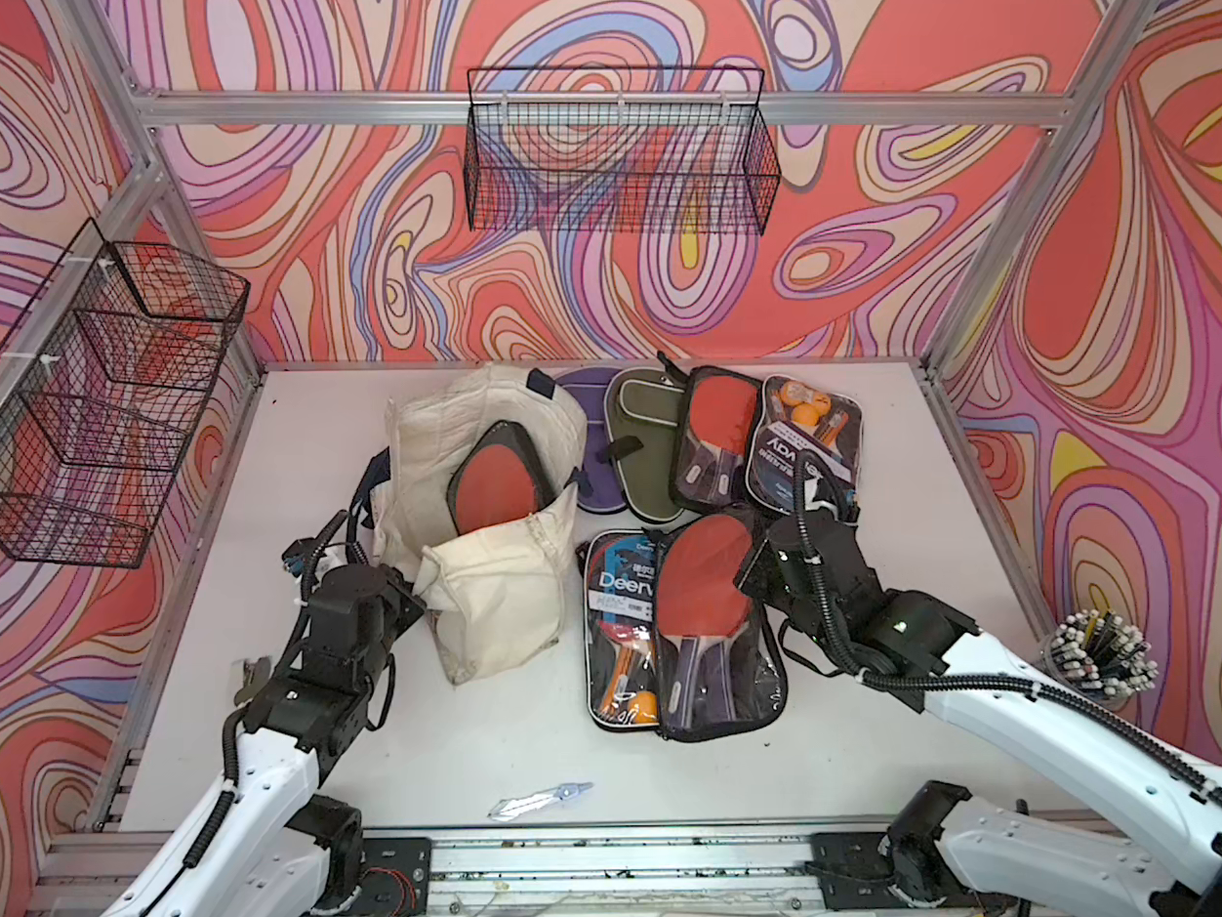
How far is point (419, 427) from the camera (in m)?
0.94
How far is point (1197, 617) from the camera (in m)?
0.75
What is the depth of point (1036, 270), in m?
1.03
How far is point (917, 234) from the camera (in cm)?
108.3
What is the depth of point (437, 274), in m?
1.13
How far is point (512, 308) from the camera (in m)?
1.18
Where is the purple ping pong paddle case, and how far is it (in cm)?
(606, 494), 104.3 cm
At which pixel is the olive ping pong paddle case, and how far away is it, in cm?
(646, 414), 110.3 cm
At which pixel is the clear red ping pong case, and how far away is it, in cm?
(718, 429), 108.5 cm
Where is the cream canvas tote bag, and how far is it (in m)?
(492, 595), 0.816 m
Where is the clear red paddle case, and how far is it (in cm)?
(502, 479), 99.3 cm
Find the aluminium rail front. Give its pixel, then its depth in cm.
(793, 861), 76.9 cm
